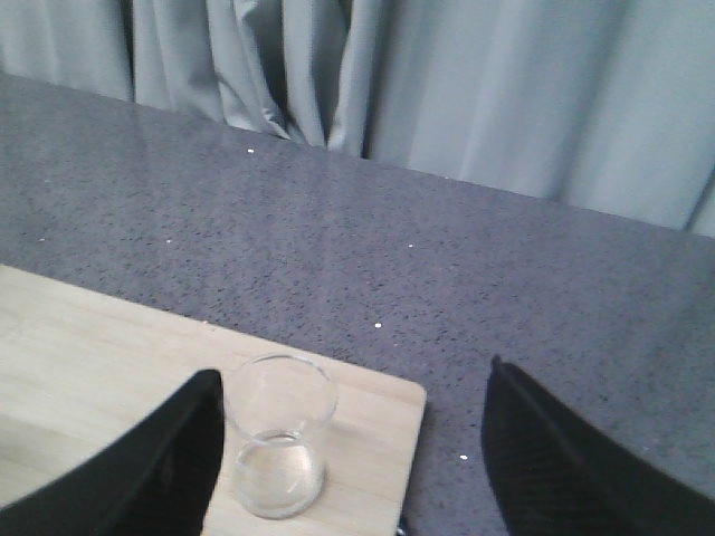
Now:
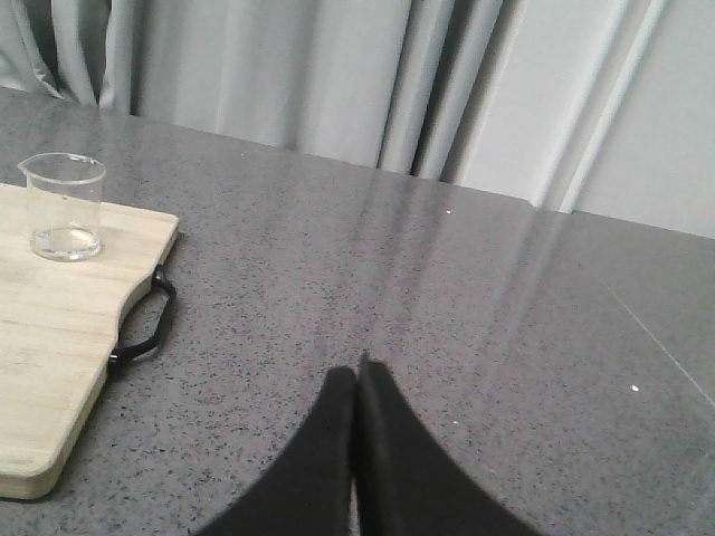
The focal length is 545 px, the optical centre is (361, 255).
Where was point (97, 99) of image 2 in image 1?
[326, 139]
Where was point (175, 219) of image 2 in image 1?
[422, 394]
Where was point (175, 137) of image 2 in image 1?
[413, 193]
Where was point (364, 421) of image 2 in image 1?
on the gripper
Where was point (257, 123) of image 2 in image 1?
[517, 167]
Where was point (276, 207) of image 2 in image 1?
[553, 331]
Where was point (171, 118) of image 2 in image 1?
[407, 159]
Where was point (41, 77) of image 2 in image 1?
[269, 117]
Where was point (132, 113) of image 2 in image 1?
[363, 155]
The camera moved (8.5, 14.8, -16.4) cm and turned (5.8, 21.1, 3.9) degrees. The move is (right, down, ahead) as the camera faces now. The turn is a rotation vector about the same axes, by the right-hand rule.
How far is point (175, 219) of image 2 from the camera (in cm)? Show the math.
Same point in image 1: (422, 394)
Lens distortion: small
Without the rotation = (422, 394) rotated by (-5.8, -21.1, -3.9) degrees = (229, 462)
Parallax in y = 462 - 219 = 243 px
Pixels from centre = 462 - 255 = 207 px
Depth = (focal length * move down - pixels from centre * move ahead) / parallax = (545 * 14.8 - 207 * (-16.4)) / 243 = (8066 - (-3394.8)) / 243 = 11460.8 / 243 = 47.2 cm
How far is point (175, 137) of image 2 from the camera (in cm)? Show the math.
Same point in image 1: (413, 193)
Lens distortion: small
Without the rotation = (413, 193) rotated by (-5.8, -21.1, -3.9) degrees = (206, 251)
Parallax in y = 251 - 137 = 114 px
Pixels from centre = 251 - 255 = -4 px
Depth = (focal length * move down - pixels from centre * move ahead) / parallax = (545 * 14.8 - (-4) * (-16.4)) / 114 = (8066 - 65.6) / 114 = 8000.4 / 114 = 70.2 cm
